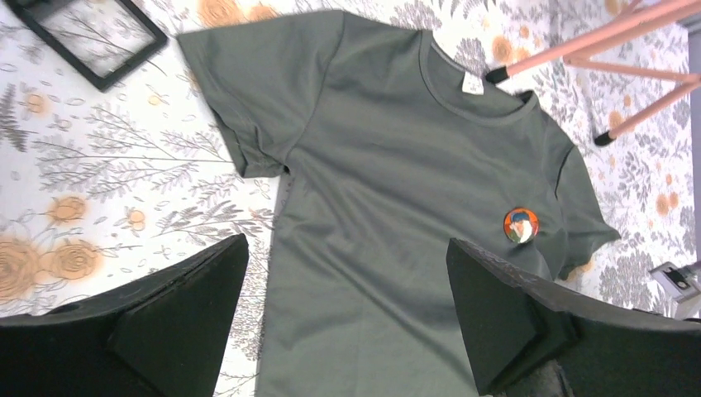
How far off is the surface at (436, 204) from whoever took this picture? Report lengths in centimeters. 40.9 cm
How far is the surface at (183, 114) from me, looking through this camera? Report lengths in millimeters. 302 mm
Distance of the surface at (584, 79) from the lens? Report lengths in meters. 0.548 m
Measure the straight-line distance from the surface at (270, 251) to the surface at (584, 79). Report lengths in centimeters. 54.4 cm
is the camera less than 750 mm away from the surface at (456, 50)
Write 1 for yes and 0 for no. 1
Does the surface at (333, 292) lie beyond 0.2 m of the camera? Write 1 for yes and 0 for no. 1
